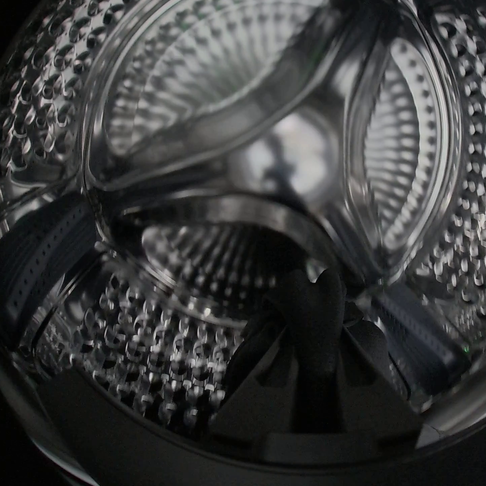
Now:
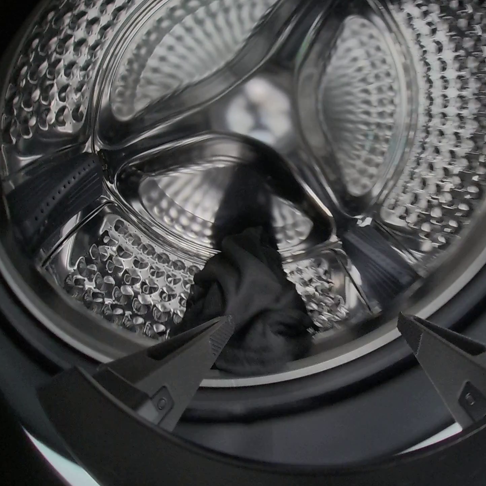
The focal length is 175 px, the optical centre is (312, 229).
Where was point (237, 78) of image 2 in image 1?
[267, 114]
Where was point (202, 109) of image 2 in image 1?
[223, 153]
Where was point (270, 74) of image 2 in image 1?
[310, 111]
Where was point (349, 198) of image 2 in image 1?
[384, 252]
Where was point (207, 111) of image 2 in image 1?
[226, 155]
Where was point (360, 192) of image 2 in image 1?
[395, 245]
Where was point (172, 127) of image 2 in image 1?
[180, 170]
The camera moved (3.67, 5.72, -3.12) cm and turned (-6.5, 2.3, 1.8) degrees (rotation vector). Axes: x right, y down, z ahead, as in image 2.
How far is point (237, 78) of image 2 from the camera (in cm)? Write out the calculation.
In image 1: (267, 114)
Lens distortion: too large to triangulate
Depth by eye ≈ 14.5 cm
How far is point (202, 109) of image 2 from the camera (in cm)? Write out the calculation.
In image 1: (223, 153)
Lens distortion: too large to triangulate
Depth by eye ≈ 15.5 cm
